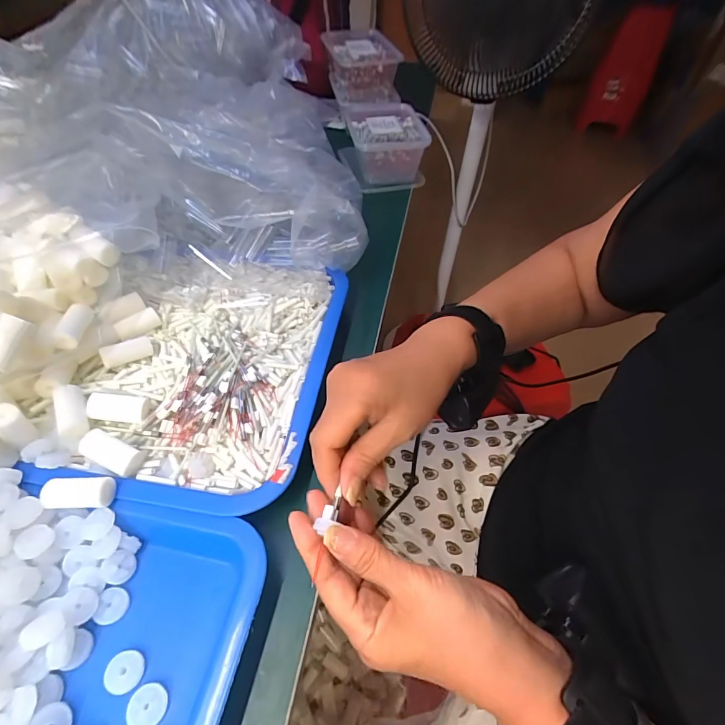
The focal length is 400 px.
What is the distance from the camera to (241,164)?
393 mm

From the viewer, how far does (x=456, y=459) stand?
1.546 feet

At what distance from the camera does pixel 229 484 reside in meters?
0.30

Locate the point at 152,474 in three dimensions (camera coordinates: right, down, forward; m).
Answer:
(-0.160, 0.085, 0.301)

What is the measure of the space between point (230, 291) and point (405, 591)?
331 millimetres

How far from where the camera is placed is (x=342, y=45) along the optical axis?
654mm

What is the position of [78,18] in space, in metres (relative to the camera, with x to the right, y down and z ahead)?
(-0.441, -0.534, 0.614)

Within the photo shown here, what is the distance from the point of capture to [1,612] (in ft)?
0.78

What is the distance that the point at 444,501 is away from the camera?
0.46 meters

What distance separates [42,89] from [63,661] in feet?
2.43

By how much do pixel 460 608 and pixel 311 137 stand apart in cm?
63.4

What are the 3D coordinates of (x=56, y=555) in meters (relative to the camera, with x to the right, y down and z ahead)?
(-0.207, 0.130, 0.267)

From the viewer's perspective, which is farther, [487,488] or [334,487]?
[487,488]

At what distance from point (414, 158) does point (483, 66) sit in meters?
0.31

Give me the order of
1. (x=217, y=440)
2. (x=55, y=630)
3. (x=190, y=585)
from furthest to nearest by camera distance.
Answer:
(x=217, y=440), (x=190, y=585), (x=55, y=630)

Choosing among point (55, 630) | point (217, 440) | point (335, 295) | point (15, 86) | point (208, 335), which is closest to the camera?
point (55, 630)

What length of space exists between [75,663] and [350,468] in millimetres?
205

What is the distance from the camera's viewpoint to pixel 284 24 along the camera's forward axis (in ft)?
2.02

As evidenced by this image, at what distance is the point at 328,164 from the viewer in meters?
0.55

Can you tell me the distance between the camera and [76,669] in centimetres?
24.2

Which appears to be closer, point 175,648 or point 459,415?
point 175,648

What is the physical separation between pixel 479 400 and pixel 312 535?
17.4cm

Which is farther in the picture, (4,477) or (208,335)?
(208,335)
